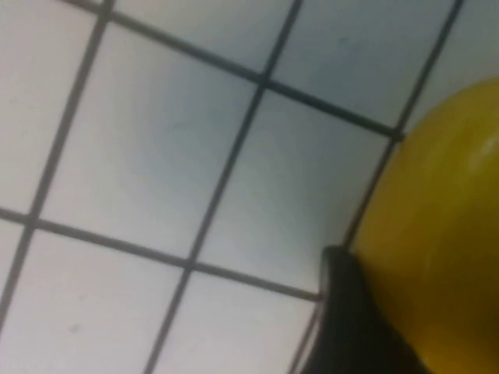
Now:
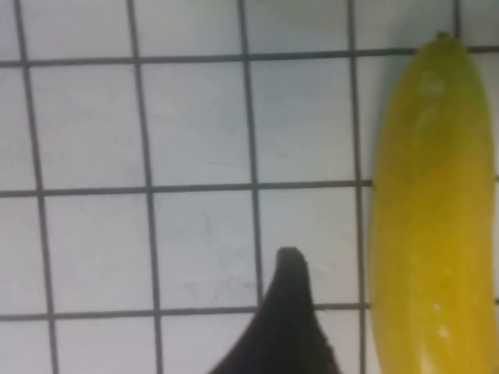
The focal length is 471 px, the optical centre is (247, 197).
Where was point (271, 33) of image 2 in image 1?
out of view
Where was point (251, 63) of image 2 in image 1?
out of view
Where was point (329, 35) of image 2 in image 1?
out of view
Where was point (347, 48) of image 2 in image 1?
out of view
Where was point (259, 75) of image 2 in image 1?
out of view
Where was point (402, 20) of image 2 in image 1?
out of view
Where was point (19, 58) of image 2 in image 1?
out of view
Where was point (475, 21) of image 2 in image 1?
out of view
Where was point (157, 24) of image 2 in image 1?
out of view
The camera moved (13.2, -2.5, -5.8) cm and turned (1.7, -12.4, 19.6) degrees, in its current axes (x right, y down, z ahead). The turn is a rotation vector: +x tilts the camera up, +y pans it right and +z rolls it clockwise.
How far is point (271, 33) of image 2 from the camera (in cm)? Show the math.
Same point in image 1: out of view, so can't triangulate
Depth: about 18.9 cm
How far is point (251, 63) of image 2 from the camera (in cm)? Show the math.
Same point in image 1: out of view, so can't triangulate
Depth: about 19.3 cm
